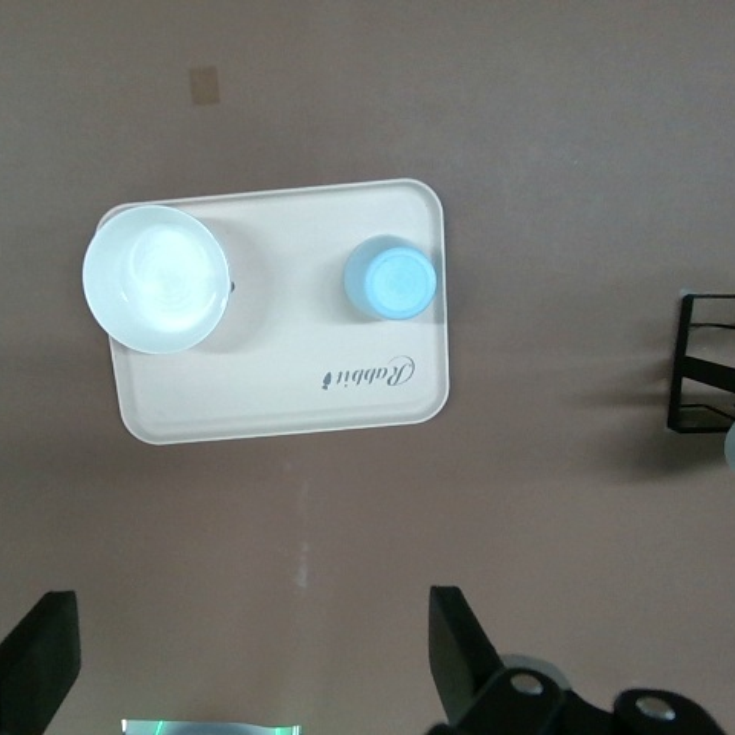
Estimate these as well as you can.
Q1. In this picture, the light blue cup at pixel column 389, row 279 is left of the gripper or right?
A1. right

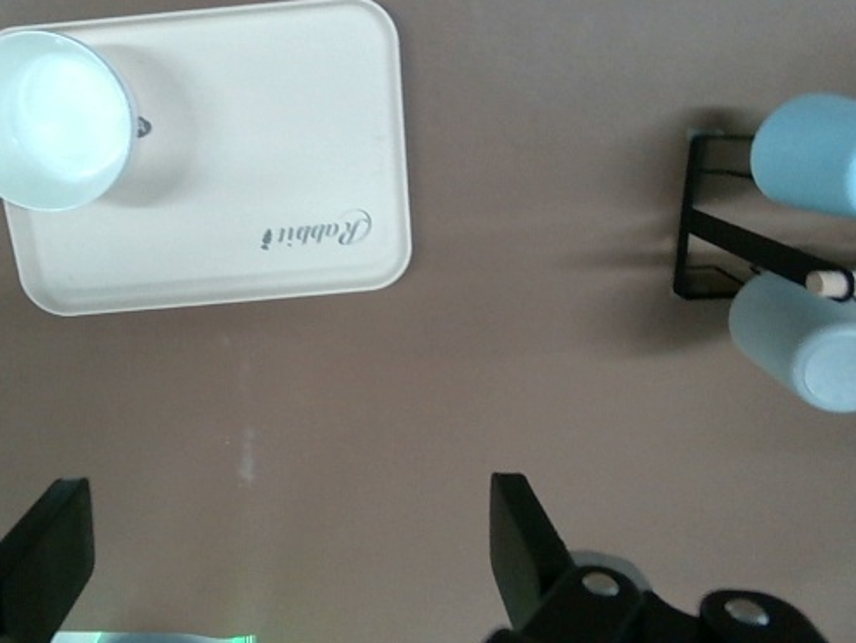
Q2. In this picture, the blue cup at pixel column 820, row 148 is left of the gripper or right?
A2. right

